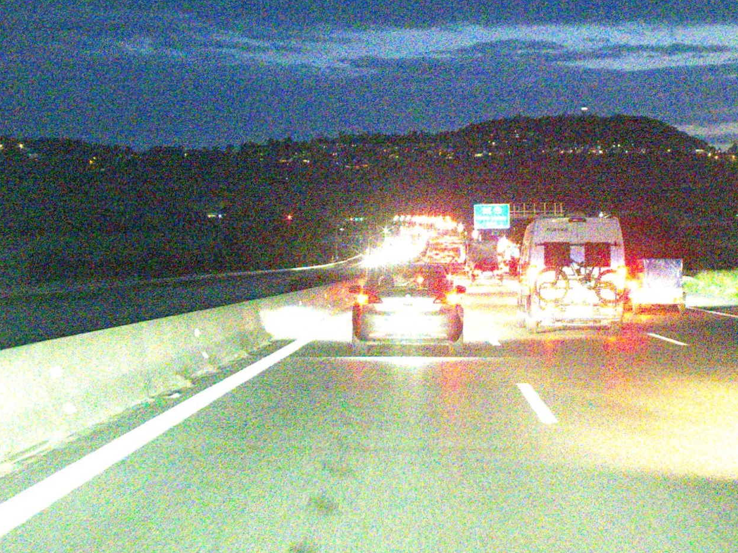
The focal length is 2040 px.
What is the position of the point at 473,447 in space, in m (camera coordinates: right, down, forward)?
(0.84, 1.37, 16.41)

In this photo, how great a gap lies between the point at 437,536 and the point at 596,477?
10.7 feet

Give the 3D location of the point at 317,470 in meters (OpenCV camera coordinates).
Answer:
(-0.37, 1.37, 14.52)

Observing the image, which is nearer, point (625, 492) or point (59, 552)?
point (59, 552)

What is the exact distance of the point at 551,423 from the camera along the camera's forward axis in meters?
18.8

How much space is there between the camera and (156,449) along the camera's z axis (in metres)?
16.1

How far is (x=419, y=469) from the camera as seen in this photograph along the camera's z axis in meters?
14.7

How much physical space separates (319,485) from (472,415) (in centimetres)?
639

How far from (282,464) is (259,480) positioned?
3.10 ft

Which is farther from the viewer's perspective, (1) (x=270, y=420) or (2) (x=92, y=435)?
(1) (x=270, y=420)

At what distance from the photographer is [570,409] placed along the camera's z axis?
20.4m

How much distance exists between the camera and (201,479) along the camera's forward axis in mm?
14009

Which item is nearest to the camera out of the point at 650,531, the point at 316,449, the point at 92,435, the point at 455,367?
the point at 650,531

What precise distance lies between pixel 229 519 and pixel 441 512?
4.23 ft

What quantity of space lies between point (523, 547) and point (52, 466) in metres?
5.04

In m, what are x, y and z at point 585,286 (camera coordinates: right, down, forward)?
(4.36, 0.19, 40.98)

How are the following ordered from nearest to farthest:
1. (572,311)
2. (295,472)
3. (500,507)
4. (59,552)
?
1. (59,552)
2. (500,507)
3. (295,472)
4. (572,311)

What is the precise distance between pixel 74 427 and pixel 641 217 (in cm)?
2560

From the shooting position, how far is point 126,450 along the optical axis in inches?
629

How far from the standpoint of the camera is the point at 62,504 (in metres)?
12.5

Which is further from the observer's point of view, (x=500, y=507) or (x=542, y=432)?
(x=542, y=432)

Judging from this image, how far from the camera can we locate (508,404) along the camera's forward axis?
2114cm

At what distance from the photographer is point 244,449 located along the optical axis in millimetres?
16181
